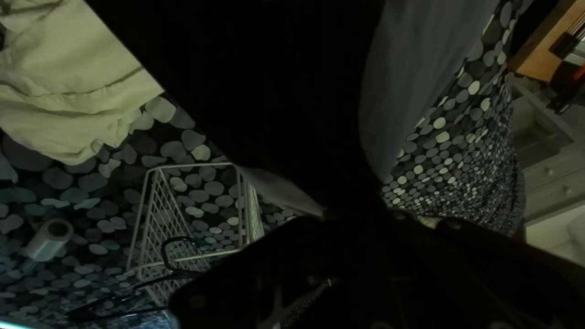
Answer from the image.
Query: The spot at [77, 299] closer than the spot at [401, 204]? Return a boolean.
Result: False
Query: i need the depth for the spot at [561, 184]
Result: Approximately 1313 millimeters.
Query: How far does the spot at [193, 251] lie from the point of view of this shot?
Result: Approximately 914 millimeters.
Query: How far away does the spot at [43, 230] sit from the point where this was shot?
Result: Approximately 753 millimeters.
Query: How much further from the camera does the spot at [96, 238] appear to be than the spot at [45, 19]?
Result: Approximately 449 millimeters.
